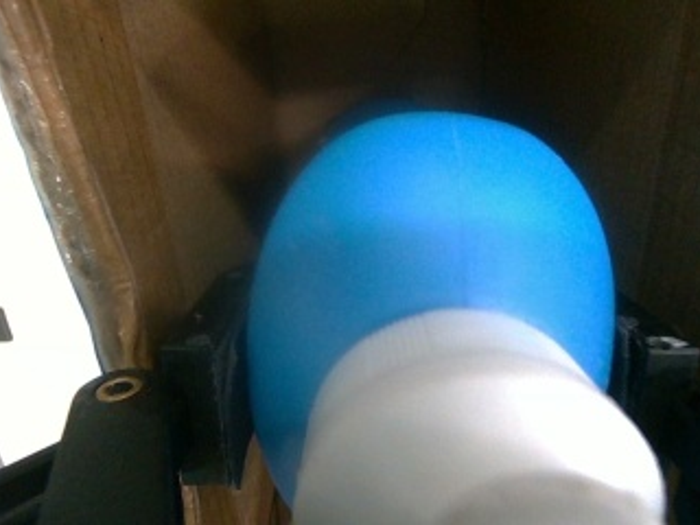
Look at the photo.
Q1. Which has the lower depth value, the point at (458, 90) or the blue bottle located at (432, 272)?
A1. blue bottle located at (432, 272)

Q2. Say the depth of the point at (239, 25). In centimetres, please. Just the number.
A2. 15.6

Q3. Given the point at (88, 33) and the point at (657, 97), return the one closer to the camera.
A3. point at (88, 33)

